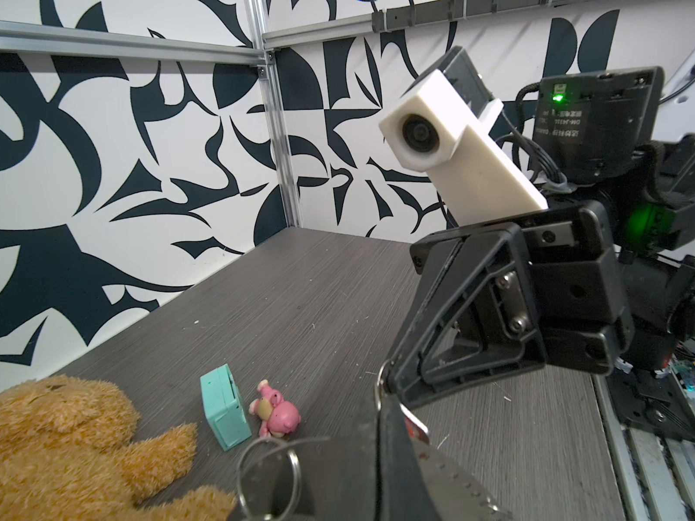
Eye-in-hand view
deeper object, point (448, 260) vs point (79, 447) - Point (79, 447).
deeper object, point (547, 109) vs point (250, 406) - Point (250, 406).
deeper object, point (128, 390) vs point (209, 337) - Point (209, 337).
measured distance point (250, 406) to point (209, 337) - 18.6 cm.
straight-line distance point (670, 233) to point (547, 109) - 11.9 cm.
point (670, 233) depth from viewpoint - 17.4 cm.
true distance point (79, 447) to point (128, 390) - 14.7 cm.
